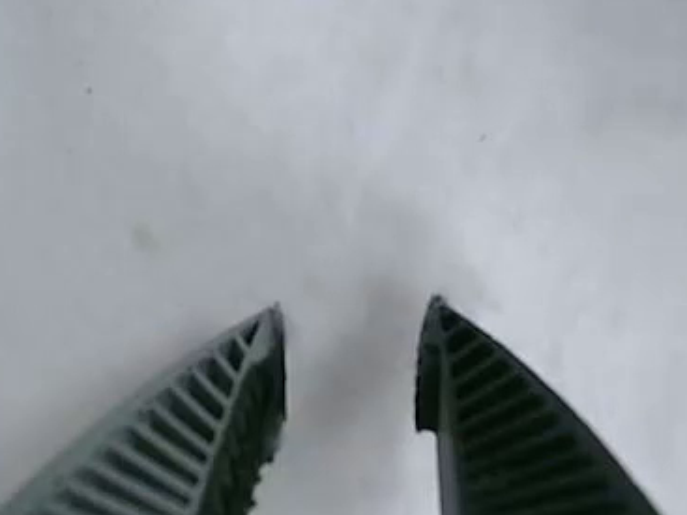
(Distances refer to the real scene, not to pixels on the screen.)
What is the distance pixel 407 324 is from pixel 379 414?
0.016m

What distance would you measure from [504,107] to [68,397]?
0.098 meters

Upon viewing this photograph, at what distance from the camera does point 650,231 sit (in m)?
0.140

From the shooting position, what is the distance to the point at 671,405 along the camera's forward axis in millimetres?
140

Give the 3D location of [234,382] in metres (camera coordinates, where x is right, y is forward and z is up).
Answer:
(-0.015, 0.116, -0.017)

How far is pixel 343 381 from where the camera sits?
151 millimetres

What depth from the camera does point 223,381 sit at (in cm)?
11.9

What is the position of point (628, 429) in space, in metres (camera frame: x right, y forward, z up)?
(0.046, 0.142, -0.028)

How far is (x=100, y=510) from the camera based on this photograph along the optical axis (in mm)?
95

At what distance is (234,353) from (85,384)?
0.166 feet

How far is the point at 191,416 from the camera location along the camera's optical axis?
0.366 ft

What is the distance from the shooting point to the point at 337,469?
0.500 ft

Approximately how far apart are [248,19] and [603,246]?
7.5 cm

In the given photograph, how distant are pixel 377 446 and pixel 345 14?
0.077 meters

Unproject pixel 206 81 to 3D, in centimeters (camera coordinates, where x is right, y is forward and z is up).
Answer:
(-2.5, 15.5, 3.3)

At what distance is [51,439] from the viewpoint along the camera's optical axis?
0.539 feet

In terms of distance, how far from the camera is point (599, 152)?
14.1cm
